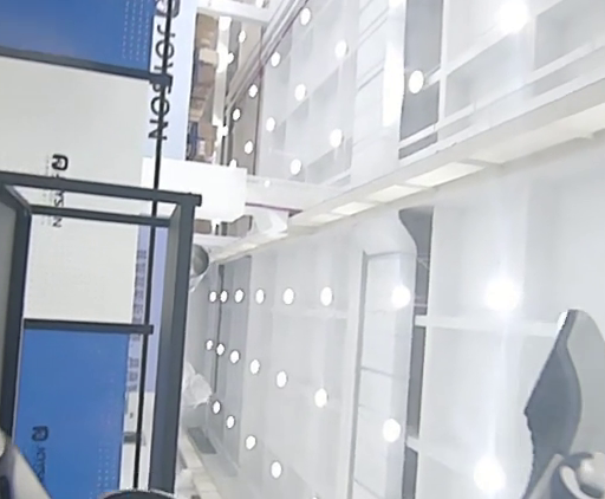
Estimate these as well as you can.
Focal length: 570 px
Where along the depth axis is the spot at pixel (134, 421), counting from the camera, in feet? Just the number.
10.3
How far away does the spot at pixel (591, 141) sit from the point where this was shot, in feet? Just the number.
15.1
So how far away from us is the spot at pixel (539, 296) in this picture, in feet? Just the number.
15.1
